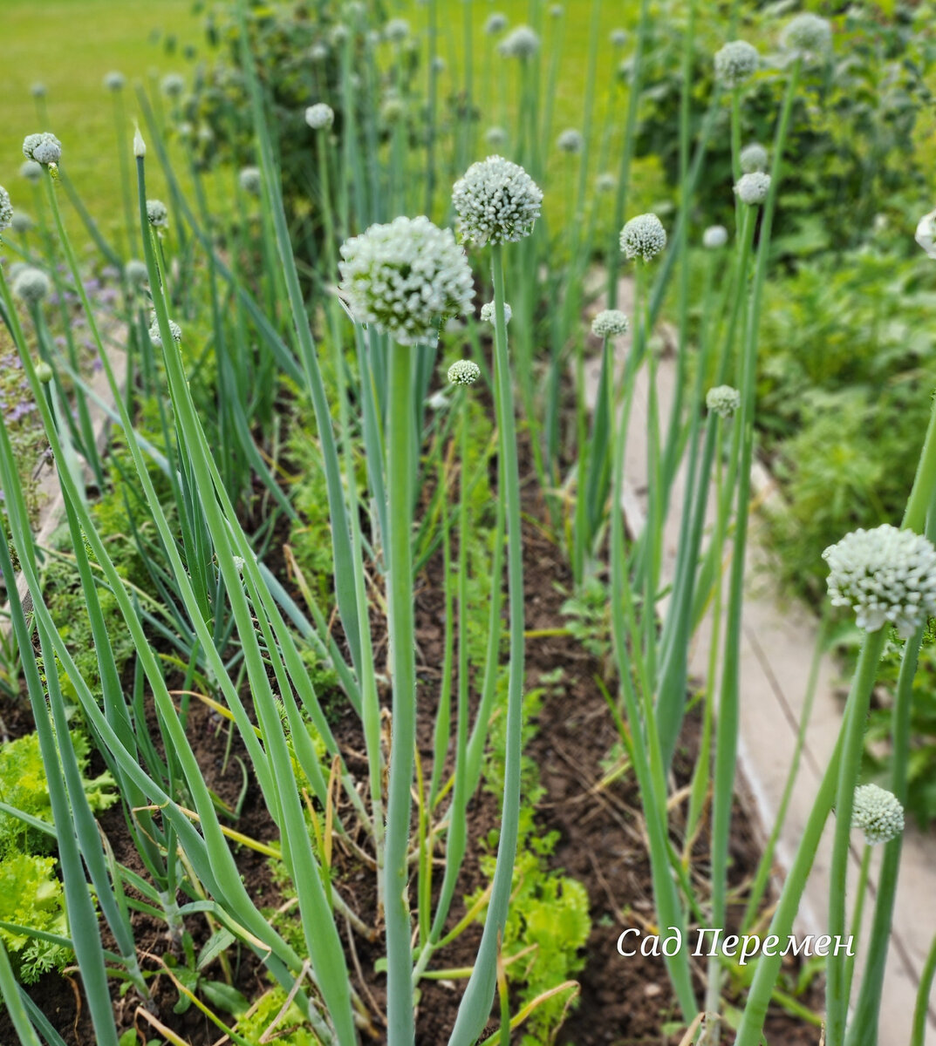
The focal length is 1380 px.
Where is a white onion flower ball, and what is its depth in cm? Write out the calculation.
Location: (406, 278)
Endpoints: (340, 261), (472, 295)
Apparent span = √((472 − 340)² + (295 − 261)²) = 136 px
True span ≈ 6.3 cm
Depth = focal length × true span / apparent span = 1380 × 6.3 / 136 = 63.9 cm
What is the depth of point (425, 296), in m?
0.631
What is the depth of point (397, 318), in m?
0.638
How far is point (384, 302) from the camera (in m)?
0.638
